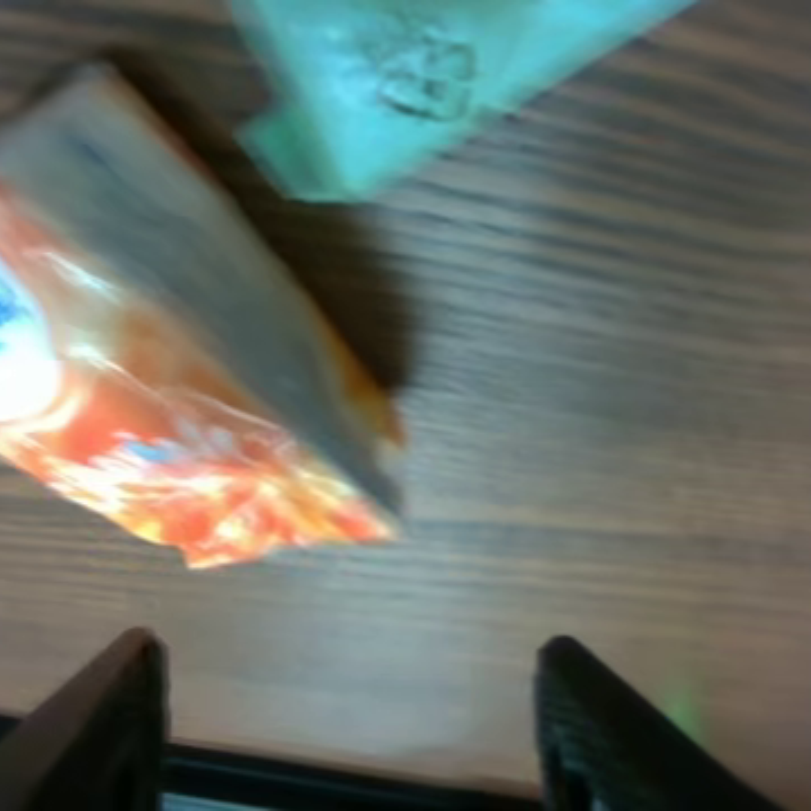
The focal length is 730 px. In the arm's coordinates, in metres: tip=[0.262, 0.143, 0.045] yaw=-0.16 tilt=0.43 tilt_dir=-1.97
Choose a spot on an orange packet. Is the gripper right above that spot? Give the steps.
Orange packet: pixel (84, 323)
Spot straight below the gripper: (394, 456)
Gap right in the image ≈ -0.038 m
Gap up in the image ≈ 0.034 m
Image right, in the arm's axes = (cos(yaw), sin(yaw)) = (cos(-0.16), sin(-0.16)) = (0.987, -0.159)
Image up, in the arm's axes = (-sin(yaw), cos(yaw)) = (0.159, 0.987)
Move = gap right × image right + gap up × image up = -0.038 × (0.987, -0.159) + 0.034 × (0.159, 0.987) = (-0.032, 0.040) m
New position = tip + move = (0.262, 0.143) + (-0.032, 0.040) = (0.230, 0.183) m
Distance to move = √((-0.032)² + 0.040²) = 0.051 m
Lined up (within 0.02 m)? 0.051 ≥ 0.02, so no
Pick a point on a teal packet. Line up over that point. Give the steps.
Teal packet: pixel (399, 70)
Spot straight below the gripper: (394, 456)
Gap right in the image ≈ -0.001 m
Gap up in the image ≈ 0.064 m
Image right, in the arm's axes = (cos(yaw), sin(yaw)) = (cos(-0.16), sin(-0.16)) = (0.987, -0.159)
Image up, in the arm's axes = (-sin(yaw), cos(yaw)) = (0.159, 0.987)
Move = gap right × image right + gap up × image up = -0.001 × (0.987, -0.159) + 0.064 × (0.159, 0.987) = (0.009, 0.063) m
New position = tip + move = (0.262, 0.143) + (0.009, 0.063) = (0.271, 0.206) m
Distance to move = √(0.009² + 0.063²) = 0.064 m
Already lined up (within 0.02 m)? 0.064 ≥ 0.02, so no
